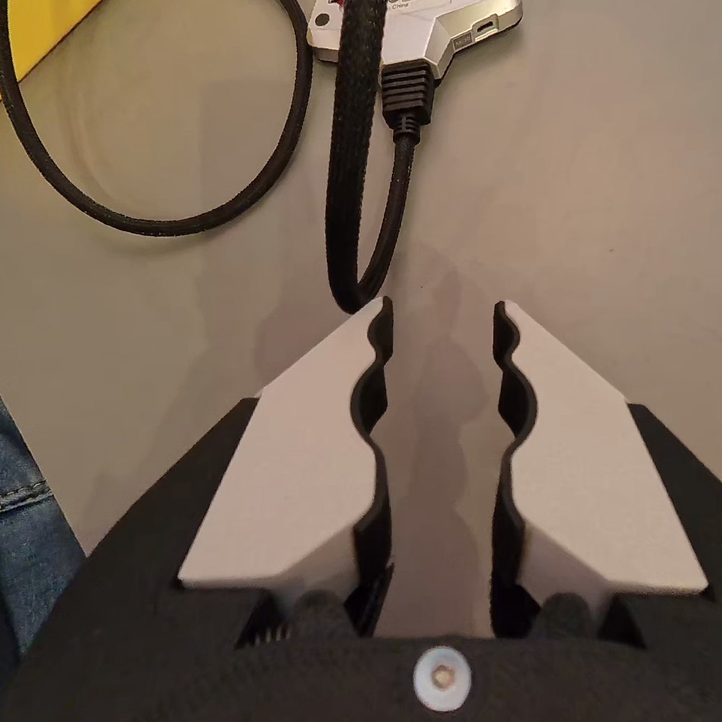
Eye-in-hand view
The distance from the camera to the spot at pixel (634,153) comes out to 17.3 centimetres.
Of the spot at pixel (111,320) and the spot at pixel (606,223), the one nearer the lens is the spot at pixel (606,223).
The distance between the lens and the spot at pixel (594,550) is 6.2 centimetres.
